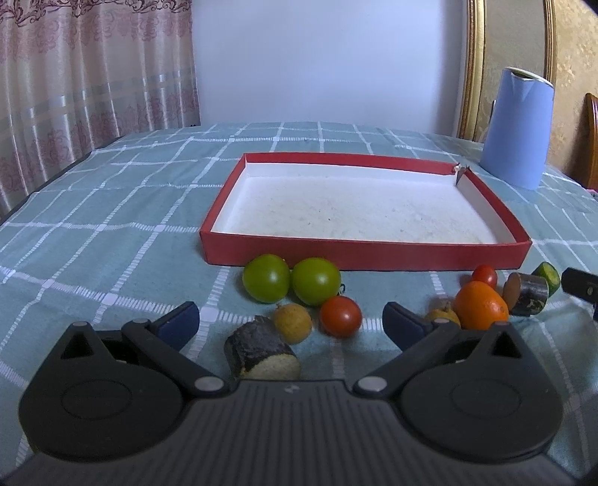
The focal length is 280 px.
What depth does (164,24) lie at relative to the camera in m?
0.882

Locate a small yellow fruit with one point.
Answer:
(443, 313)

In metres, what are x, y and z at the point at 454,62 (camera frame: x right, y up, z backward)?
(0.636, 0.683, -0.788)

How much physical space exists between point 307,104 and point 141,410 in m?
1.212

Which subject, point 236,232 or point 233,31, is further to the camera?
point 233,31

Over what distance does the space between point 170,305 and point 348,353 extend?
130 mm

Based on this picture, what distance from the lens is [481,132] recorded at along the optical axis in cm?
81.9

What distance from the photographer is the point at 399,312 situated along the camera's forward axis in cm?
11.8

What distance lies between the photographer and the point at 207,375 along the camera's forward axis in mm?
64

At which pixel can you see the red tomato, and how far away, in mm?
(341, 316), 164 mm

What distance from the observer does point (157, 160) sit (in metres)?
0.446

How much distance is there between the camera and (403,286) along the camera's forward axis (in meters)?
0.208

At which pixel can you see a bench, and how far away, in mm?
(112, 232), 267 mm

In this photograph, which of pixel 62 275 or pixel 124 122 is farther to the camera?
pixel 124 122

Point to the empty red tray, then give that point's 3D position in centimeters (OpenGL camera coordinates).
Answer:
(359, 254), at (5.2, -1.3, -21.0)

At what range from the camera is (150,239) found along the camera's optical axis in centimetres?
25.7

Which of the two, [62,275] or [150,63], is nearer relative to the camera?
[62,275]

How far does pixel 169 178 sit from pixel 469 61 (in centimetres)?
103.1

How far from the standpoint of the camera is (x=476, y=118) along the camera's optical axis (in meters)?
0.794

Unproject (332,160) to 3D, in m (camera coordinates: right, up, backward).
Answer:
(0.055, 0.102, -0.355)

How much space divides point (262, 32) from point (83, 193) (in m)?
1.023
